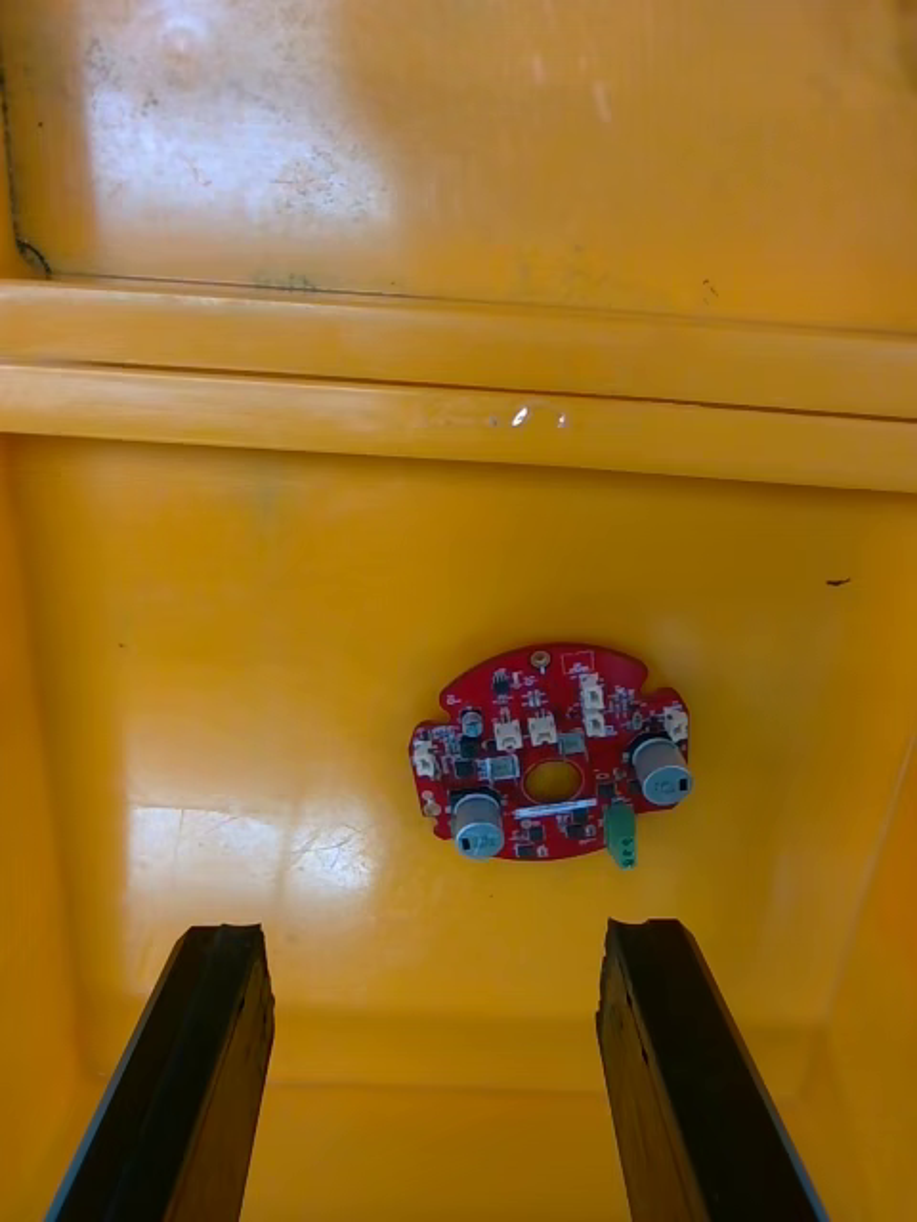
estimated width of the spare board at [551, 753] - 88 millimeters
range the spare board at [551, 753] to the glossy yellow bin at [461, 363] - 141 millimeters
